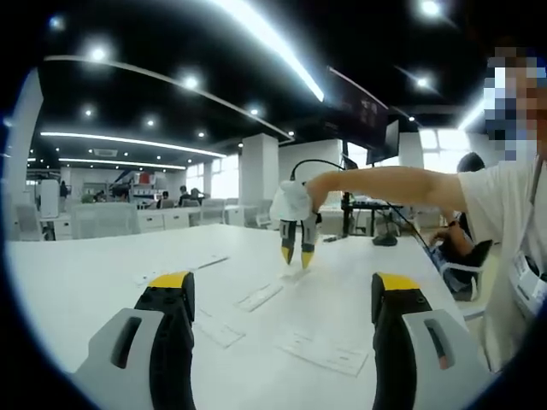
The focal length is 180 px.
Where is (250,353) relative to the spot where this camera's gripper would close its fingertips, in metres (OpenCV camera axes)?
(-0.035, 0.136, 0.036)

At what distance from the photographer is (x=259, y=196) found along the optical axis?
458.2 centimetres

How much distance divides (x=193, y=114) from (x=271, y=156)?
92.30 inches

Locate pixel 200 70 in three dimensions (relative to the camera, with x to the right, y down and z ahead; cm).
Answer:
(-126.1, -201.2, 207.1)

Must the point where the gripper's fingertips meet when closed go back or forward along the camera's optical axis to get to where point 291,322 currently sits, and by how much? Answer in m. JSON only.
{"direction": "forward", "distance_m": 0.106}

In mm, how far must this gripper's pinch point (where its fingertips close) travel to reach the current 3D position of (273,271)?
347

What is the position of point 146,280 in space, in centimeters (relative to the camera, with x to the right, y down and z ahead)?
(-31.6, 18.8, 30.5)

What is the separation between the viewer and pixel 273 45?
1.620 meters

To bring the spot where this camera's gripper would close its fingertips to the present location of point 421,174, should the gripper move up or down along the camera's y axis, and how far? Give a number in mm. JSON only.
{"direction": "up", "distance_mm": 103}

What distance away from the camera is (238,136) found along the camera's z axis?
187.47 inches

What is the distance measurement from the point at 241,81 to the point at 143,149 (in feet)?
13.808

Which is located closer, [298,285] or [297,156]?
[298,285]

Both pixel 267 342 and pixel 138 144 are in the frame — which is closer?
pixel 267 342

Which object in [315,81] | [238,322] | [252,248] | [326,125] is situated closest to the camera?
[238,322]

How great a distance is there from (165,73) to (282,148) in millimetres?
4264

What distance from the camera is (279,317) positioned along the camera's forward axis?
24.5 centimetres

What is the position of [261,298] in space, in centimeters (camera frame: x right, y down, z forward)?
(-3.9, 18.4, 30.3)

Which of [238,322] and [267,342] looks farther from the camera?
[238,322]

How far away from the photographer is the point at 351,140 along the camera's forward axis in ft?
3.129

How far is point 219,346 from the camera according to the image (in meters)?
0.165

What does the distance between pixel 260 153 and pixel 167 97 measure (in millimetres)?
2744

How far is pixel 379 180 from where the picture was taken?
335mm

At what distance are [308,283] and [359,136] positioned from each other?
0.918 metres

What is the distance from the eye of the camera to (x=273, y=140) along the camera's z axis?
16.182 feet

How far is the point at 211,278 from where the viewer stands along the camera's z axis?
0.377 metres

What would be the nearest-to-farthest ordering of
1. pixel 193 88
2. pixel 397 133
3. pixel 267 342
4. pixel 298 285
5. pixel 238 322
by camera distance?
pixel 267 342, pixel 238 322, pixel 298 285, pixel 397 133, pixel 193 88

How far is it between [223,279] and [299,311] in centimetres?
20.3
